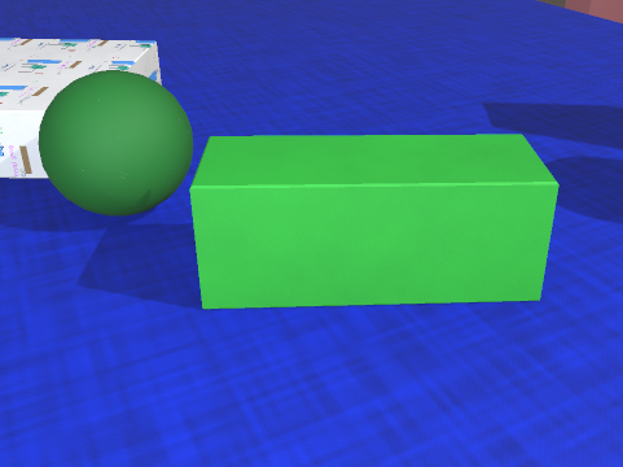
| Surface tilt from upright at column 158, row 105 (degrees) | 41 |
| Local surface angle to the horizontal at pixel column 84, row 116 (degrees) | 49 |
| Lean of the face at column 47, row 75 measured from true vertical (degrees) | 90 |
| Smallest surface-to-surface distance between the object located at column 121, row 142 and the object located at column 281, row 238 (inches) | 1.1 |
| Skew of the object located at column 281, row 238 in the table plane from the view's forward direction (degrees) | 89 |
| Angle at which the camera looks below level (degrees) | 30 |
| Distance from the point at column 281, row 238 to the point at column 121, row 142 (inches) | 3.5 |
